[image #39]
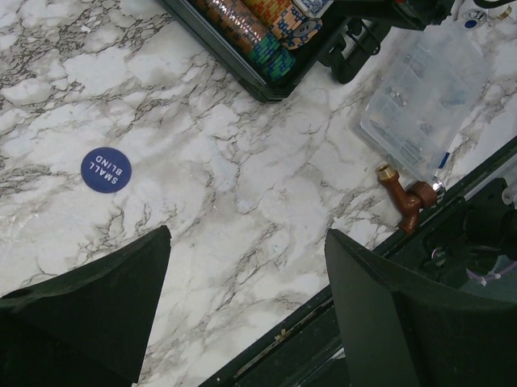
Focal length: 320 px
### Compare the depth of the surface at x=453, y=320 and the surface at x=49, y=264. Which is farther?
The surface at x=49, y=264.

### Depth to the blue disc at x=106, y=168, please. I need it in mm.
Roughly 324 millimeters.

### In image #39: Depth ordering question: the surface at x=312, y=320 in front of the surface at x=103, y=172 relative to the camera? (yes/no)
No.

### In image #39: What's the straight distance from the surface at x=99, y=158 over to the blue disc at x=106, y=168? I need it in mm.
Roughly 12 millimeters.

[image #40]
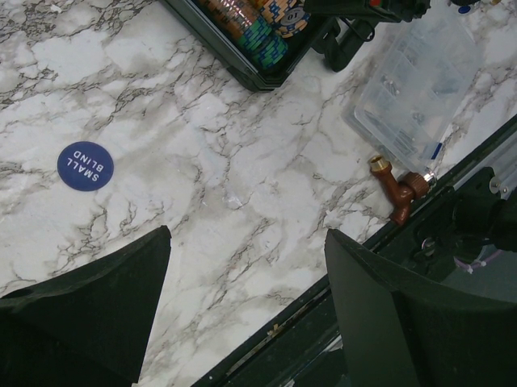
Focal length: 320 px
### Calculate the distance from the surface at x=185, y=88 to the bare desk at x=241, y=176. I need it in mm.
Roughly 113 millimeters.

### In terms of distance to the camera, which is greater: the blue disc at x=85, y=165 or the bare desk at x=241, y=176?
The bare desk.

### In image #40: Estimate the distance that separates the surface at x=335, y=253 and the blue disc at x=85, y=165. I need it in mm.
Roughly 266 millimeters.

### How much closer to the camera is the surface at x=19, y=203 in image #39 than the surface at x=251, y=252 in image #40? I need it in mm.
78 millimeters.

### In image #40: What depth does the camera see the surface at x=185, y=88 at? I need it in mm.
Roughly 332 millimeters.

